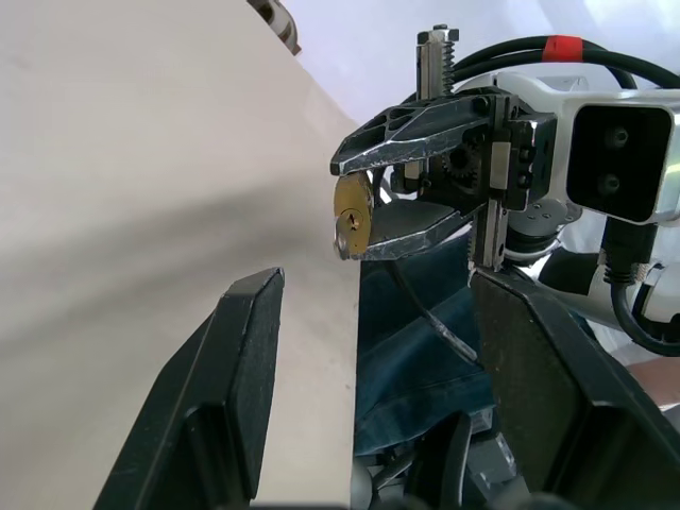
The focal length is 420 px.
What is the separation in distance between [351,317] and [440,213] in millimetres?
172

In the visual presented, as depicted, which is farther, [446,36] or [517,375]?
[446,36]

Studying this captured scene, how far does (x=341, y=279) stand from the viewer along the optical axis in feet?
1.12

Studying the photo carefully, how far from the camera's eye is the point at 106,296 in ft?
0.63

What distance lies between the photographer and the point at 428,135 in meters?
0.14

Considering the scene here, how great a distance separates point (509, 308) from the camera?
0.08 metres

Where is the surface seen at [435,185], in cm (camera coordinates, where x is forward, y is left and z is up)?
(17.9, -4.0, 3.0)

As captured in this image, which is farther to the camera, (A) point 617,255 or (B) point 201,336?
(A) point 617,255

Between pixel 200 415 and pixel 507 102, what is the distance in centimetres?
15.7

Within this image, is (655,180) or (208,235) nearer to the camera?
(655,180)

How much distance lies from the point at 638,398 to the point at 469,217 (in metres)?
0.12

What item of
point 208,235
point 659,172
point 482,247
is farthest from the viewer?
point 208,235

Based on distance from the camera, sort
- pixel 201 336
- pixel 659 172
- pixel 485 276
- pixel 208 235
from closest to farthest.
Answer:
1. pixel 201 336
2. pixel 485 276
3. pixel 659 172
4. pixel 208 235

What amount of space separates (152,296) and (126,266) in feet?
0.07

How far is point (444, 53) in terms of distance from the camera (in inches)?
6.99

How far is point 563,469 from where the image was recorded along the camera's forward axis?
0.213ft

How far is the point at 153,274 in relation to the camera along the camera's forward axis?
21.7 cm

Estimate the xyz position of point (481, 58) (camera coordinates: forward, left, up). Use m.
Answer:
(0.205, -0.070, 0.097)

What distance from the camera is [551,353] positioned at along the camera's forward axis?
67 mm

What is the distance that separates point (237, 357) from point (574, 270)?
32.9cm

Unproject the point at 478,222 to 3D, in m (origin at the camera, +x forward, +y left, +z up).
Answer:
(0.183, -0.061, 0.015)

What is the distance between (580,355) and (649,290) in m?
0.28

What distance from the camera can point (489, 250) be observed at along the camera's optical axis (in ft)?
0.62
